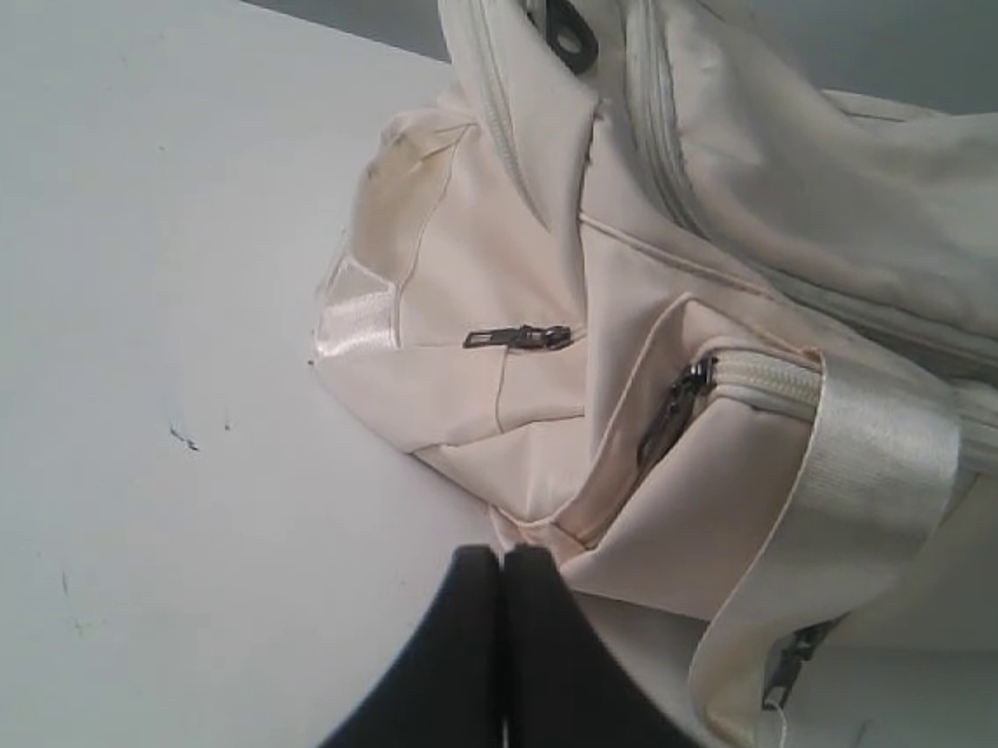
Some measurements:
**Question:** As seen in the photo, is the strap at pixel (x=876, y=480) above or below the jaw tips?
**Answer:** above

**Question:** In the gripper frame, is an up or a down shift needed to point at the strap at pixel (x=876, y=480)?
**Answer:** down

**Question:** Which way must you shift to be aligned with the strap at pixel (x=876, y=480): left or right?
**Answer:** right

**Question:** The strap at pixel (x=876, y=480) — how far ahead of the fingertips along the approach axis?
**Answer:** 88 mm

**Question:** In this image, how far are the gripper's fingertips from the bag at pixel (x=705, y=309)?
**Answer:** 127 mm

